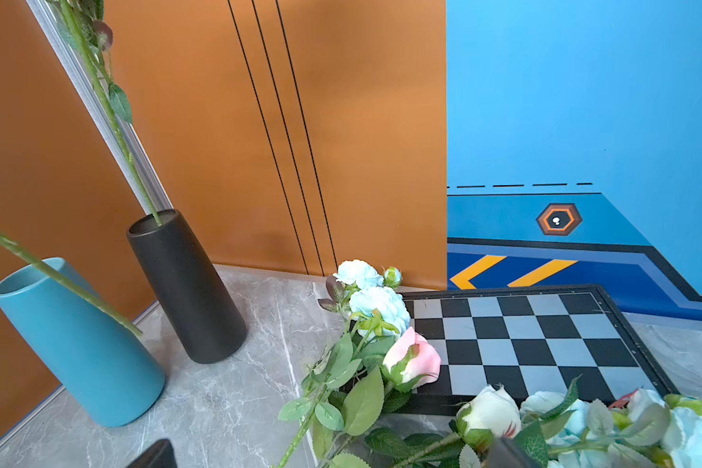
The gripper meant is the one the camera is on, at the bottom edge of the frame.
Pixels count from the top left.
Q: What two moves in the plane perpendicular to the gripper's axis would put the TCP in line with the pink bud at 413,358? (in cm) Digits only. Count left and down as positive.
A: [-8.2, 12.9]
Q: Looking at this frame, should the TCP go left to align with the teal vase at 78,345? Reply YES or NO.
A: YES.
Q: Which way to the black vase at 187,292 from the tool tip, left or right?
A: left
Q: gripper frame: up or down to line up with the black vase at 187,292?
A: down
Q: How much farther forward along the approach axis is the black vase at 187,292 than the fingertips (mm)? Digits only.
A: 306
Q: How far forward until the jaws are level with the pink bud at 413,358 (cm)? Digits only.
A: 19.3
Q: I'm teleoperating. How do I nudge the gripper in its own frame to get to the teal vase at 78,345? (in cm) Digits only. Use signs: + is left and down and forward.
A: [29.5, 14.6, 23.0]
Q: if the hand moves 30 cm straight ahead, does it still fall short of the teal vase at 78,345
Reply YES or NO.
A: NO.
